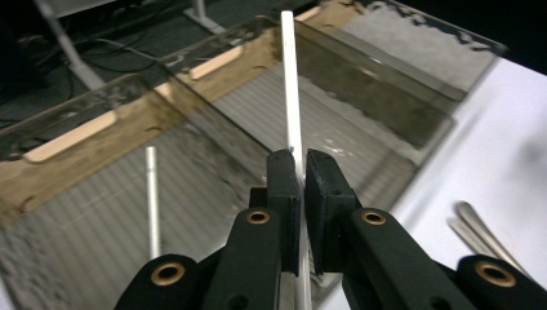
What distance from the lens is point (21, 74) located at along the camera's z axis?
112.7cm

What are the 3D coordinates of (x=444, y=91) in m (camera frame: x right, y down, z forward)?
(0.246, -0.093, 0.402)

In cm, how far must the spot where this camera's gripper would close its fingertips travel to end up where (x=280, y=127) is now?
23.2

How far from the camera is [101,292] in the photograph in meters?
0.225

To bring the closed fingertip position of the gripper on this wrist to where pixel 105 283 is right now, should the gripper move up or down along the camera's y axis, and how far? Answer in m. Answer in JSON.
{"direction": "down", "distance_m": 0.098}

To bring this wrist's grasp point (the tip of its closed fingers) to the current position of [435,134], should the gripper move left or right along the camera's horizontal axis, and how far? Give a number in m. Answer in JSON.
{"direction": "right", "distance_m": 0.149}

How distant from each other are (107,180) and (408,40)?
0.442 m

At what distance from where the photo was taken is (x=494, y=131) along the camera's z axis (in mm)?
358

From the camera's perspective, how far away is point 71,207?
0.873 ft

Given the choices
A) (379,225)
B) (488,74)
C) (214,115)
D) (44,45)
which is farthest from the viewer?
(44,45)

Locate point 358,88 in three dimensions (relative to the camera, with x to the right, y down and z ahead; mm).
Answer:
(96, -76, 318)

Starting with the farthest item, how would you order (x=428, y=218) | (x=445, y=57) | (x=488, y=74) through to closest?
(x=488, y=74) → (x=445, y=57) → (x=428, y=218)

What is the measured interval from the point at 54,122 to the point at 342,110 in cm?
30.3

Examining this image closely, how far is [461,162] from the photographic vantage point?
1.068ft

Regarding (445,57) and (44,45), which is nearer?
(445,57)

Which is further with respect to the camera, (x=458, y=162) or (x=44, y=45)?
(x=44, y=45)

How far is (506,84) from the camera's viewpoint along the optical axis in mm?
414

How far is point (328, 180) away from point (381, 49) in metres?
0.443

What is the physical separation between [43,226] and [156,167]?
11.0 centimetres

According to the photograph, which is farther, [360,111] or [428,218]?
[360,111]

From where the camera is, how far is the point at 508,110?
382mm

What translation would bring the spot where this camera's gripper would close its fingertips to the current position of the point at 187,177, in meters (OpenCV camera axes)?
(-0.099, 0.016, 0.178)

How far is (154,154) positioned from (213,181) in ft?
0.246

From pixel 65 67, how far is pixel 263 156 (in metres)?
1.631

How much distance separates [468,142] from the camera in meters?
0.344

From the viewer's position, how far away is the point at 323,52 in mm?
323

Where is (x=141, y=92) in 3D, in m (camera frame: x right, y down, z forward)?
(-0.136, -0.065, 0.286)
